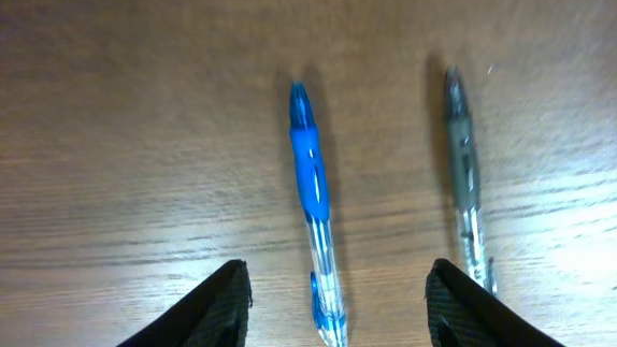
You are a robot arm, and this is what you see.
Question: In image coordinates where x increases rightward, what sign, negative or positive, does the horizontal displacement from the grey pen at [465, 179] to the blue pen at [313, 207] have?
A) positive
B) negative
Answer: B)

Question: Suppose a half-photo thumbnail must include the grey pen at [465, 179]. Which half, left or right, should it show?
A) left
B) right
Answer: B)

